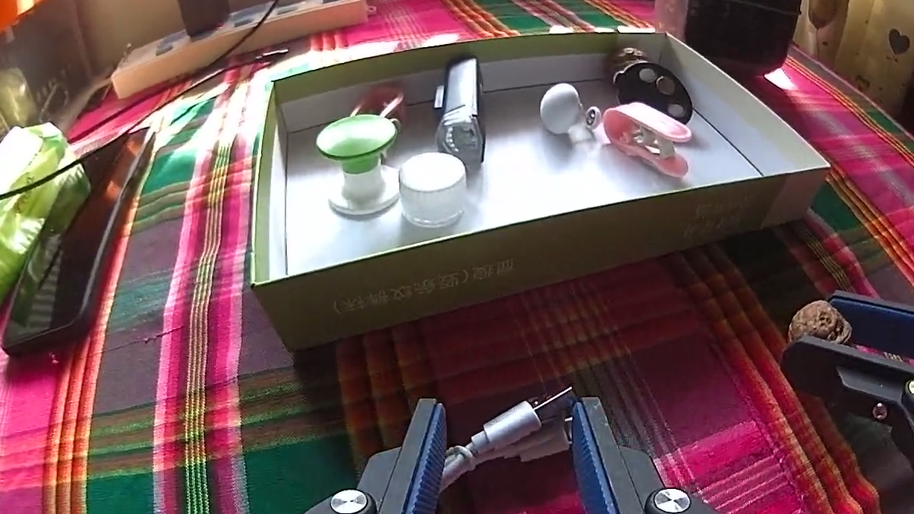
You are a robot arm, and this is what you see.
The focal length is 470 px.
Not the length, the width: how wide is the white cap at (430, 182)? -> 1.0 in
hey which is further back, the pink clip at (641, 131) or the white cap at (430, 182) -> The pink clip
